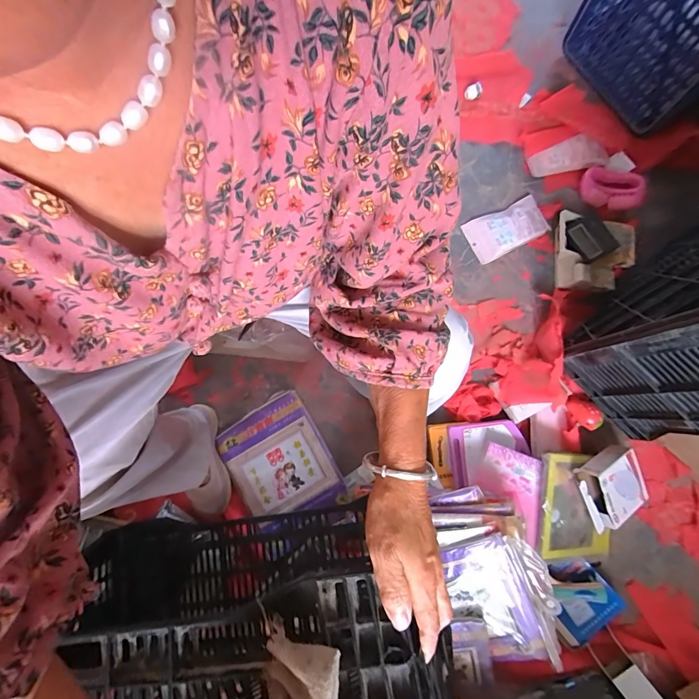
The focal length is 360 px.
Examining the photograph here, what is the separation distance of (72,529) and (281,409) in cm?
55.6

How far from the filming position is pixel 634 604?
747 millimetres

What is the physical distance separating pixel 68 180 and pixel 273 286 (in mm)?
154

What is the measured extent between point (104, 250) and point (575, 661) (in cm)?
102.4

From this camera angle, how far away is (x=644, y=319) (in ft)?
1.86

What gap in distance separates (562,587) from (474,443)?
31.5 cm

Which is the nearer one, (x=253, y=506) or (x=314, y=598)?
(x=314, y=598)

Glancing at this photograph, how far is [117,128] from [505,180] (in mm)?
928

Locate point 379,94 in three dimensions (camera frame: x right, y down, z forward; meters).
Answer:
(0.014, -0.119, 0.167)

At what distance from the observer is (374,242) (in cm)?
25.8

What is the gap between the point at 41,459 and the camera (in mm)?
250

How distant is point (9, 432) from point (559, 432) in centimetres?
86.3

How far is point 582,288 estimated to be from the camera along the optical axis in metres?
0.82

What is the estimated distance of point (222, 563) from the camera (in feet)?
2.23

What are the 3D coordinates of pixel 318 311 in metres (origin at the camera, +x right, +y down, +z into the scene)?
(-0.032, -0.039, 0.371)

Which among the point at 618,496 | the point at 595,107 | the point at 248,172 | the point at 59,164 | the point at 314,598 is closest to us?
the point at 59,164

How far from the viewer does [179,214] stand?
0.19 m

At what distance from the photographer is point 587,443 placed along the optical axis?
820 mm

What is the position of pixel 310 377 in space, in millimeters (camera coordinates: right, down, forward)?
(-87, 63, 803)

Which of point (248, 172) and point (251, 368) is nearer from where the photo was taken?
point (248, 172)

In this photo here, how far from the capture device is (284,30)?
14.6 cm

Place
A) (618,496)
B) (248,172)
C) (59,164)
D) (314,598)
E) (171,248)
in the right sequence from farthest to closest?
1. (618,496)
2. (314,598)
3. (171,248)
4. (248,172)
5. (59,164)
